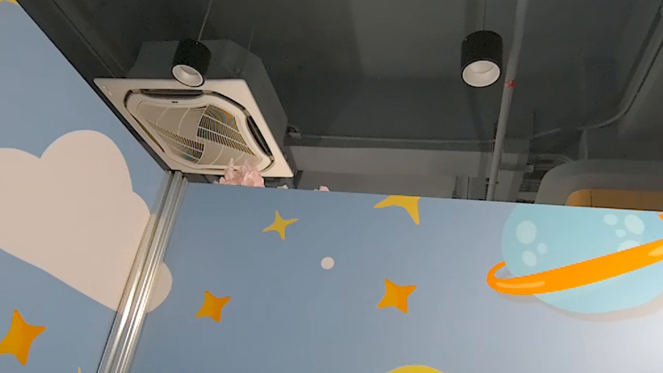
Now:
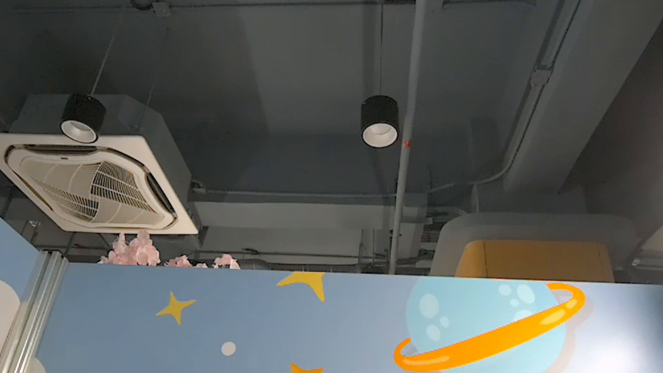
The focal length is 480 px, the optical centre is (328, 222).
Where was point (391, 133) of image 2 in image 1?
[494, 71]
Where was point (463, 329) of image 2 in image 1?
[561, 256]
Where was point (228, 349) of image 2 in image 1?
[327, 264]
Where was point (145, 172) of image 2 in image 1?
[245, 115]
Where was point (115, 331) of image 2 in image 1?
[228, 243]
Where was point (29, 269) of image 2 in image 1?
[157, 186]
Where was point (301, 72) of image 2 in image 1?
[398, 11]
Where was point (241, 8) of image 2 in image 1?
out of view
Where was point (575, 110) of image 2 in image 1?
out of view
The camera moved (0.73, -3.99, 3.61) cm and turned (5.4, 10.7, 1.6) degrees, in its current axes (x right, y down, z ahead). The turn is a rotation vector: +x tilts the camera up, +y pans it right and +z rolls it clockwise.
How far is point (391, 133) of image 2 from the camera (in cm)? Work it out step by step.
In image 1: (494, 71)
Lens distortion: small, but non-square pixels can throw off triangulation
Depth ~ 197.3 cm
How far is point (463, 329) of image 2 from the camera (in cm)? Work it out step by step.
In image 1: (561, 256)
Lens distortion: small, but non-square pixels can throw off triangulation
Depth ~ 70.9 cm
